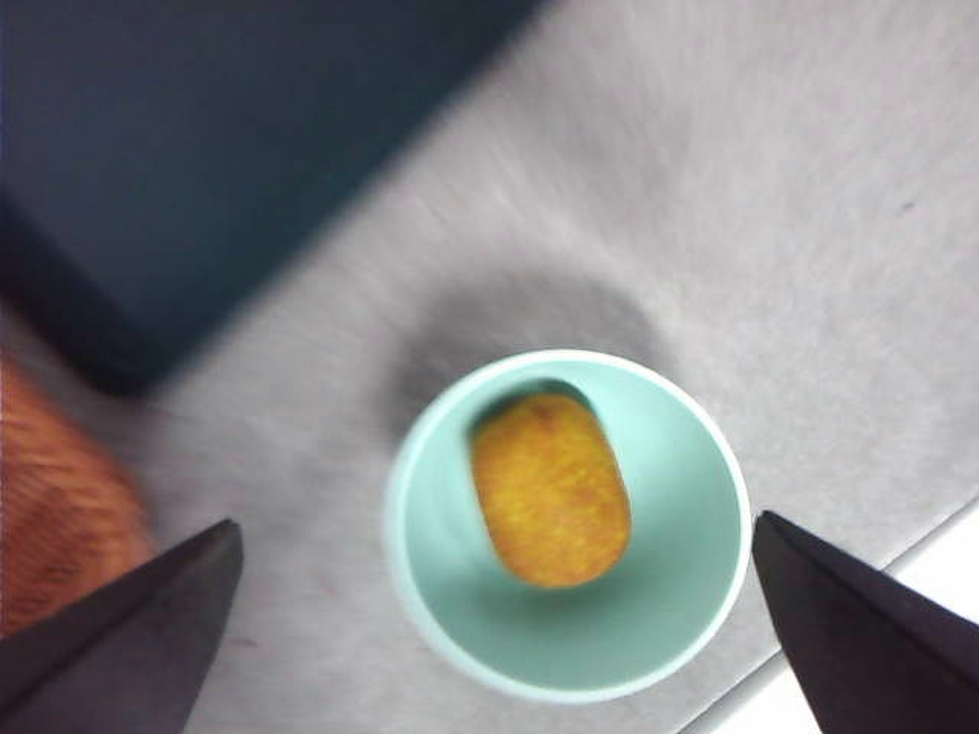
- Going sideways, which direction moves the gripper away from the orange-brown fruit: right or left?
- left
- Which way — left or right — should the gripper slide to avoid the mint-teal bowl located at (597, 641)?
- left
- Looking at this image, if the gripper moves 8 cm forward, will the fingertips travel beyond the mint-teal bowl located at (597, 641)? Write 1 for yes and 0 for no.
- 0
- The mint-teal bowl located at (597, 641) stays where it is. Does the orange-brown fruit need to move up or down in the image to get there?
- down
